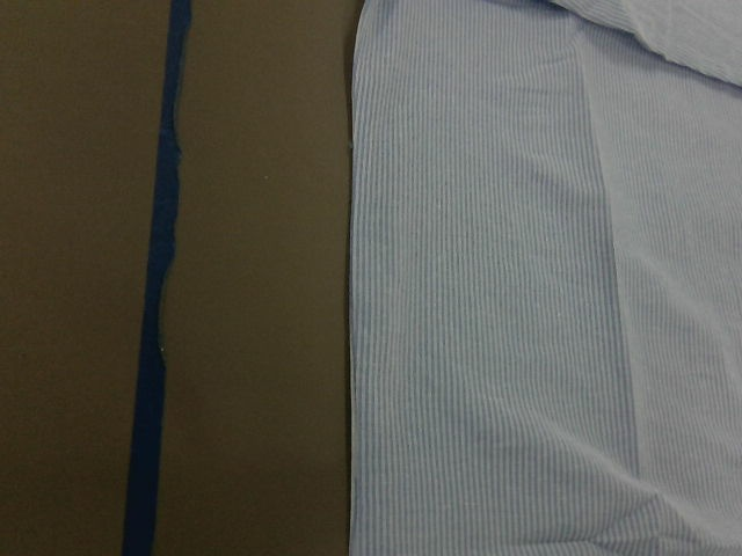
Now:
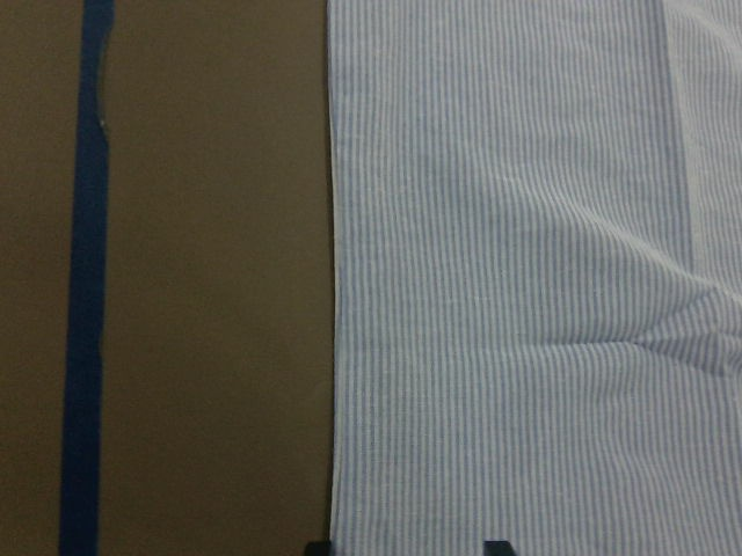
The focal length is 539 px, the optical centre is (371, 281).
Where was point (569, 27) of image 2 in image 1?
[541, 265]
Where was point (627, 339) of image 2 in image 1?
[587, 539]
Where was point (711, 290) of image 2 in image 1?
[653, 497]
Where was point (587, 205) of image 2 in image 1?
[555, 420]
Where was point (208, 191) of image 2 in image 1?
[249, 414]
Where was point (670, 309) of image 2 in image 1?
[621, 514]
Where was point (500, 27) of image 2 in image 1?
[486, 264]
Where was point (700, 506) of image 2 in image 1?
out of view
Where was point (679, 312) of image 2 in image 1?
[629, 516]
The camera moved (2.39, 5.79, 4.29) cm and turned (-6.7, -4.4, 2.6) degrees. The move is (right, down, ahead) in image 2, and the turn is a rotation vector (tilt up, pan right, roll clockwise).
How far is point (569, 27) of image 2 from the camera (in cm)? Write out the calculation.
Match in image 1: (541, 265)
Lens distortion: small
With the camera's turn undone = (541, 265) rotated by (6.7, 4.4, -2.6) degrees = (588, 191)
Parallax in y = 191 − 27 = 164 px
Pixels from centre = 191 − 281 = -90 px
Depth = (focal length × move down − pixels from centre × move ahead) ÷ parallax = (539 × 5.79 − (-90) × 4.29) ÷ 164 = (3120.81 − (-386.1)) ÷ 164 = 3506.91 ÷ 164 = 21.4 cm
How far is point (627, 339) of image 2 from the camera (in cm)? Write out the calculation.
Match in image 1: (587, 539)
Lens distortion: small
With the camera's turn undone = (587, 539) rotated by (6.7, 4.4, -2.6) degrees = (635, 462)
Parallax in y = 462 − 339 = 123 px
Pixels from centre = 462 − 281 = 181 px
Depth = (focal length × move down − pixels from centre × move ahead) ÷ parallax = (539 × 5.79 − 181 × 4.29) ÷ 123 = (3120.81 − 776.49) ÷ 123 = 2344.32 ÷ 123 = 19.1 cm
